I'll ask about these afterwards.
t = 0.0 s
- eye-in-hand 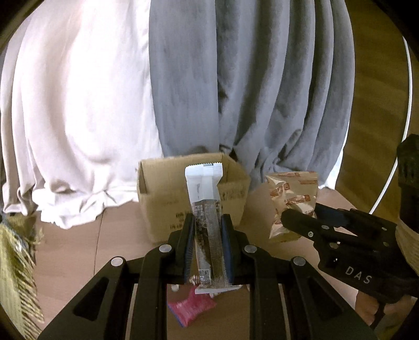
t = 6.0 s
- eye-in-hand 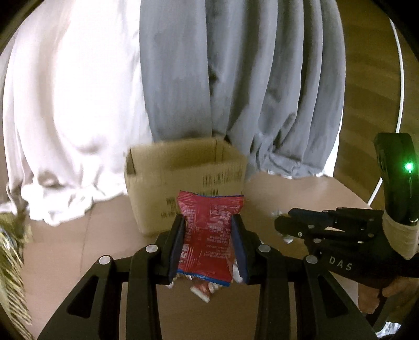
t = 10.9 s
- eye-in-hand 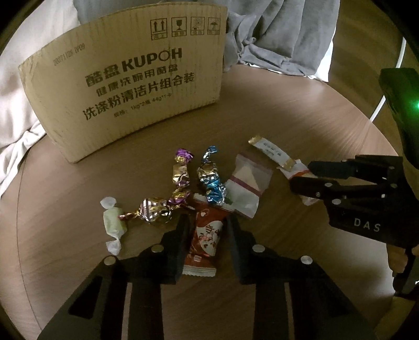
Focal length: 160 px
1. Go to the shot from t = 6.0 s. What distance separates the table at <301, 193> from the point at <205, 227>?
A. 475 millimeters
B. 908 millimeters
A. 475 millimeters
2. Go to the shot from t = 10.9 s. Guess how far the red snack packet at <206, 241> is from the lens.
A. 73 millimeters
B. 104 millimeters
B. 104 millimeters
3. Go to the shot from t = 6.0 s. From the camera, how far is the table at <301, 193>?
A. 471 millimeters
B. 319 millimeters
A. 471 millimeters
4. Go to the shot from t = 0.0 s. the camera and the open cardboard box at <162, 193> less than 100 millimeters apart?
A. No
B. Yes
A. No
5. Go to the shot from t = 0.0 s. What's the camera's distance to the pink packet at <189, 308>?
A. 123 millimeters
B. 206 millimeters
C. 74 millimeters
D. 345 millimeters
B. 206 millimeters
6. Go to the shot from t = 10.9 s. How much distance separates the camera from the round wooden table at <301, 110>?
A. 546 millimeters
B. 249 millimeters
B. 249 millimeters
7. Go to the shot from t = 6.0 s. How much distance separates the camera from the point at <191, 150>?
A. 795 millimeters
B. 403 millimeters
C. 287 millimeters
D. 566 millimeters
B. 403 millimeters
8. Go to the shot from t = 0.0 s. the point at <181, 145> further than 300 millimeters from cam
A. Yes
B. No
A. Yes
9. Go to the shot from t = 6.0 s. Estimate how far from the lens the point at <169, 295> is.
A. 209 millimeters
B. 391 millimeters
A. 209 millimeters
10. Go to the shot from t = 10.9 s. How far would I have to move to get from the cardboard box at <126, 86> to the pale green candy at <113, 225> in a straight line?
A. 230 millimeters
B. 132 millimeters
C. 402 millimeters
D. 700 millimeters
B. 132 millimeters
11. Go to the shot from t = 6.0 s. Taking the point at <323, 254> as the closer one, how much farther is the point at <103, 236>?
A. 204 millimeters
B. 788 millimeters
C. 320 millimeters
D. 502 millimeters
A. 204 millimeters
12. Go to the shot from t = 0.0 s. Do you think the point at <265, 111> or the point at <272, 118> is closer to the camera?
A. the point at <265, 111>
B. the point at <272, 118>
A. the point at <265, 111>
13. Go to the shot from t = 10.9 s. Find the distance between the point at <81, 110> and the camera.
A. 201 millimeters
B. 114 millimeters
B. 114 millimeters
